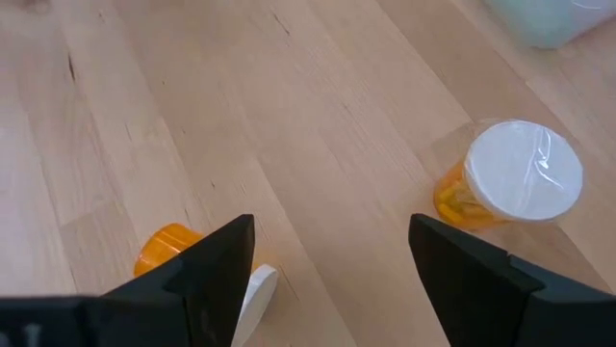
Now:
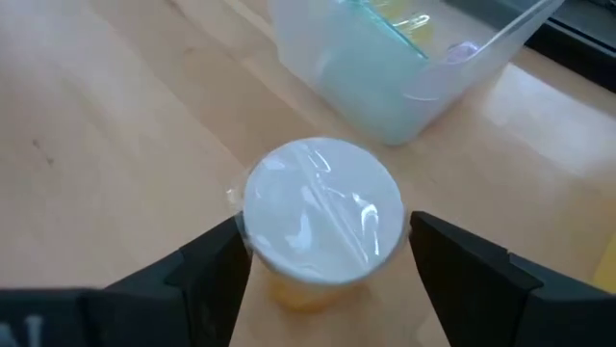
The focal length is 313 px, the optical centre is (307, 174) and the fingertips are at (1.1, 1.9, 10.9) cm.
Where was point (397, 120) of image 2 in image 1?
[556, 26]
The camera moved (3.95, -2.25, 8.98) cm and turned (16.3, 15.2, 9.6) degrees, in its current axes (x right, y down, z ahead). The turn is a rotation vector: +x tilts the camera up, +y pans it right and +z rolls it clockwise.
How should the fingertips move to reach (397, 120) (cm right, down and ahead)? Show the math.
Same point in image 1: (556, 26)
Lens distortion: small, but there's too little parallax to triangulate reliably
Depth by eye ≈ 16.6 cm
Right of the camera = (x − centre x) × depth ÷ focal length = (397 − 307) × 16.6 ÷ 313 = 4.8 cm
Down from the camera = (y − centre y) × depth ÷ focal length = (120 − 174) × 16.6 ÷ 313 = -2.9 cm
From the fingertips = (right, down, depth) − fingertips = (4.8, -2.9, 16.6) − (1.1, 1.9, 10.9) = (3.7, -4.8, 5.7) cm
Between the fingers? no
